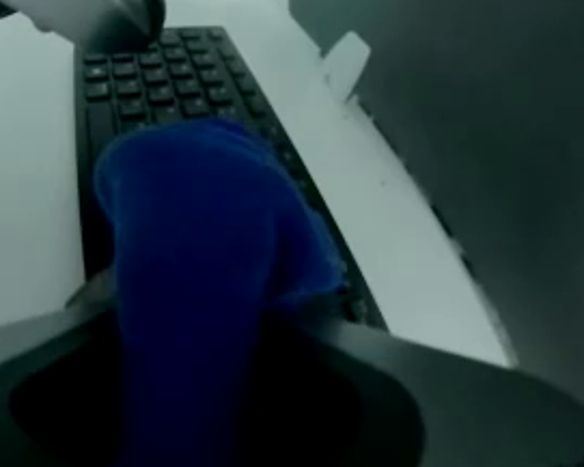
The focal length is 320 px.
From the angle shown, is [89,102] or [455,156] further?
[455,156]

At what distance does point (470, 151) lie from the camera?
220mm

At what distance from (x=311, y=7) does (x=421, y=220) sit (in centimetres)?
23.5

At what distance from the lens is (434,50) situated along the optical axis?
0.704 feet

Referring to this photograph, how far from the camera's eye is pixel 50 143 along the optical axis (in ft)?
0.49

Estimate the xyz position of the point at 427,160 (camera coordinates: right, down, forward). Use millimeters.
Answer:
(106, -52, 251)

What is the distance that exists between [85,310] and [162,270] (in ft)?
0.09

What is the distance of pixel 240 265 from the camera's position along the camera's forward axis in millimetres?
85

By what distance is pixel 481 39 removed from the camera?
0.610 feet

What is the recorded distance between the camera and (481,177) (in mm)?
219

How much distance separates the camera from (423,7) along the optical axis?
207 millimetres

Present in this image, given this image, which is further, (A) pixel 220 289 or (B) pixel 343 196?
(B) pixel 343 196

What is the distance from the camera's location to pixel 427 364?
0.209 feet

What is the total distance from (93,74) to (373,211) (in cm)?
21.6

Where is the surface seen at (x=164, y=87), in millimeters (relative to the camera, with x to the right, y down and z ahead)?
(-76, -89, 174)

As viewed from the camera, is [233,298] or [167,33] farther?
[167,33]

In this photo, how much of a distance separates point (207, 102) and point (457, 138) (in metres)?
0.18
